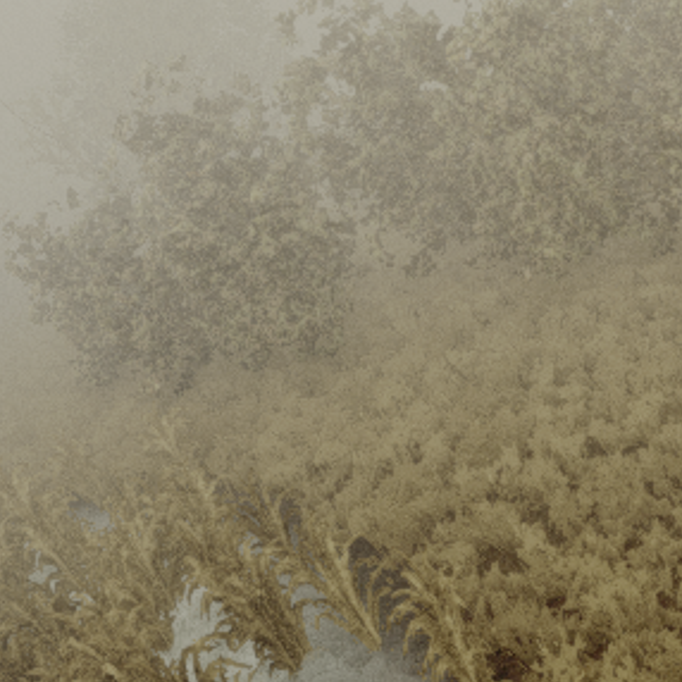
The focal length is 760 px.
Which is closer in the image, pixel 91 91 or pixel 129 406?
pixel 129 406

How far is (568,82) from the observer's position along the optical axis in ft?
40.8

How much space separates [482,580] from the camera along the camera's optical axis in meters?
8.88

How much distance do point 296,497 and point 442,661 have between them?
18.7 ft

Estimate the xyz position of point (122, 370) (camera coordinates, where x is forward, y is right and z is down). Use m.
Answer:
(21.99, -5.77, 0.57)

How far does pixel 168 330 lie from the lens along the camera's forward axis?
17.9 m

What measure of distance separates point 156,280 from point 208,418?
383 cm

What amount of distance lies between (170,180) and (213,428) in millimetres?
6751

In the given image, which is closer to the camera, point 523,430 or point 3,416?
point 523,430

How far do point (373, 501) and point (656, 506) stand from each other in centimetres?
356

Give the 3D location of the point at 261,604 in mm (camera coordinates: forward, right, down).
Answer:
(9386, -808, 2763)

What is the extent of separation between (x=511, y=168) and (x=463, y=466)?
5531 millimetres

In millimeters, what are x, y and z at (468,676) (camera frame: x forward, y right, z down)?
(7508, 1189, 2867)

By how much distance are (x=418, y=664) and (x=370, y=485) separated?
3033 mm

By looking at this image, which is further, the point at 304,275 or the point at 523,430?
the point at 304,275

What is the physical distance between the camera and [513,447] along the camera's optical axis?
1016 centimetres

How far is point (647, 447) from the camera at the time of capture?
9.84 m

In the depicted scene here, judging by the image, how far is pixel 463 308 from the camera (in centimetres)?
1492

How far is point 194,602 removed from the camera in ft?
39.5

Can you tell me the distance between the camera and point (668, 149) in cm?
1069

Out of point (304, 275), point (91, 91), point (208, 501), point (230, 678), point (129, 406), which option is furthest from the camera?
point (91, 91)

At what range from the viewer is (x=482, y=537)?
31.8ft

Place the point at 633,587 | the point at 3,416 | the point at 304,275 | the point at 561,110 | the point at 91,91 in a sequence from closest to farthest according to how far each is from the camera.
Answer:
1. the point at 633,587
2. the point at 561,110
3. the point at 304,275
4. the point at 3,416
5. the point at 91,91
